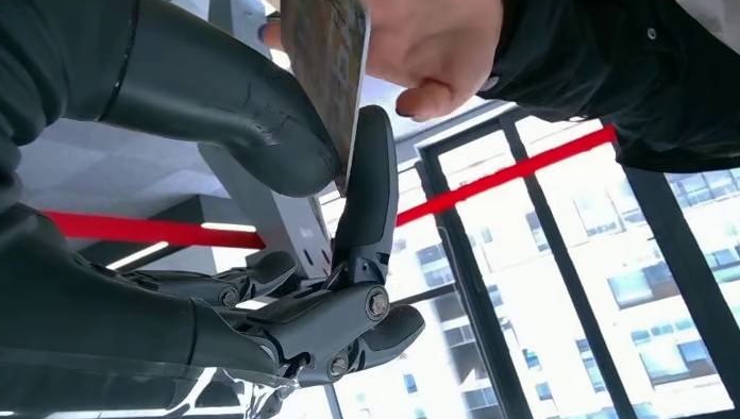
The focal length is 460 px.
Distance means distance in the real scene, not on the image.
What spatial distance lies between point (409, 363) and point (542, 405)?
3.071 feet

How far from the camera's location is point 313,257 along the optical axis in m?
1.25

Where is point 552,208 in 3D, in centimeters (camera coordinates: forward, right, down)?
(326.0, 125.8, -0.4)

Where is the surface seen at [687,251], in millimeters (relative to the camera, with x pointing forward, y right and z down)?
(2890, 1918, 254)

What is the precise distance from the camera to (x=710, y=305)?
2.82m

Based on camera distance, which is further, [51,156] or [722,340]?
[722,340]

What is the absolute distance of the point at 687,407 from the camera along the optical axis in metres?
2.84

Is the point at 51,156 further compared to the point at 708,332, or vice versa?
the point at 708,332

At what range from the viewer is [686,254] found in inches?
113.81

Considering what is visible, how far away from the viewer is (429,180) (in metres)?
3.57

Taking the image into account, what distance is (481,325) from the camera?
3.29 meters

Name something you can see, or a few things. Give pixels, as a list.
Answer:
- patterned room key card [326, 38]

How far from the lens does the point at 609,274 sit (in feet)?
10.12

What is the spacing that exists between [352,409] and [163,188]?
7.253 feet

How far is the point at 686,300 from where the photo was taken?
112.81 inches

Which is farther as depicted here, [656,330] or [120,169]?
[656,330]

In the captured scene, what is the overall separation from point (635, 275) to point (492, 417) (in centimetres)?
133.7

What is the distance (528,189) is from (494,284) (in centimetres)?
71.5
